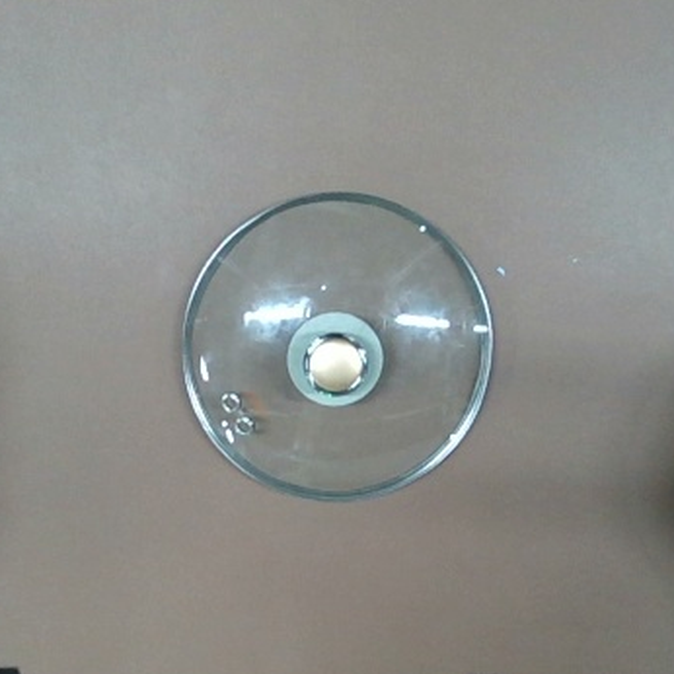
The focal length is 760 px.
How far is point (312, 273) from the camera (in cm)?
58.2
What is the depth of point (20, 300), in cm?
59.5
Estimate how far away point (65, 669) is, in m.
0.666
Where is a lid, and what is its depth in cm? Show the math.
Location: (339, 326)
Edge pixels: (184, 346), (491, 346)
Apparent size = 491 - 184 = 307 px
Physical size: about 24.1 cm
Distance from the camera = focal length * physical size / apparent size = 760 * 24.1 / 307 = 59.7 cm
